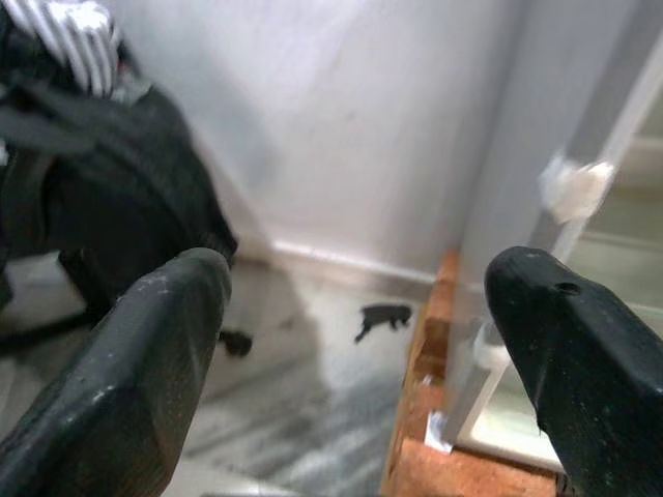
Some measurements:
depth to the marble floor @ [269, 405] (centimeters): 84.5
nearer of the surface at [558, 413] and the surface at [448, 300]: surface at [558, 413]
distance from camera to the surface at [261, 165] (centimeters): 88.8
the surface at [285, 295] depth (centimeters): 102.7
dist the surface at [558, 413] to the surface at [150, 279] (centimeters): 7.7
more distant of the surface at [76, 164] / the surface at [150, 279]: surface at [76, 164]
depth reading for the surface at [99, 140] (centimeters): 48.8
